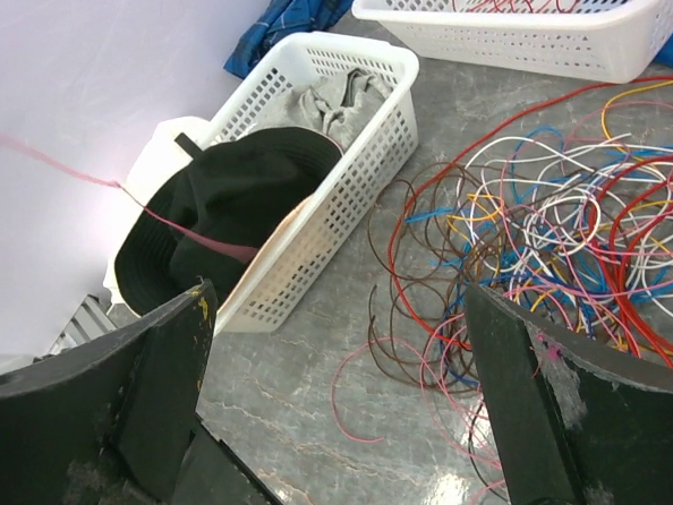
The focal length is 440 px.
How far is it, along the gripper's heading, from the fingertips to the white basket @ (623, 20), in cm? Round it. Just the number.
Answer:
21
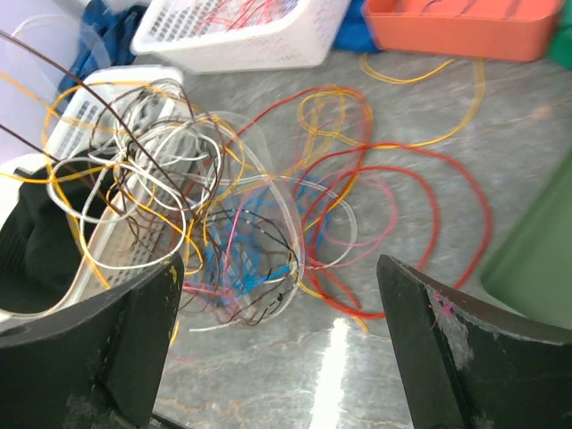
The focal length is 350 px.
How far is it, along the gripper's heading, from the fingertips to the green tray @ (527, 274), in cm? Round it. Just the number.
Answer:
6
